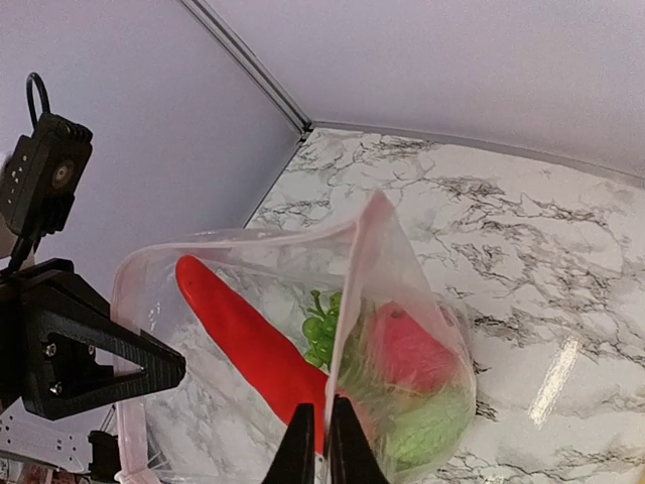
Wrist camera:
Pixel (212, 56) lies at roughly 0.614 meters from the camera.
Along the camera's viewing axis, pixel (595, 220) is 0.317 meters out.
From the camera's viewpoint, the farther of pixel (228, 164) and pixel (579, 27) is pixel (228, 164).
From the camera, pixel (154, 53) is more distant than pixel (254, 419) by 0.090 meters.
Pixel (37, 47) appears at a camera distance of 0.395 meters.
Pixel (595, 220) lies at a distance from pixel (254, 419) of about 0.521 meters.
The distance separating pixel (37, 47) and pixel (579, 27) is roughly 0.756 meters.
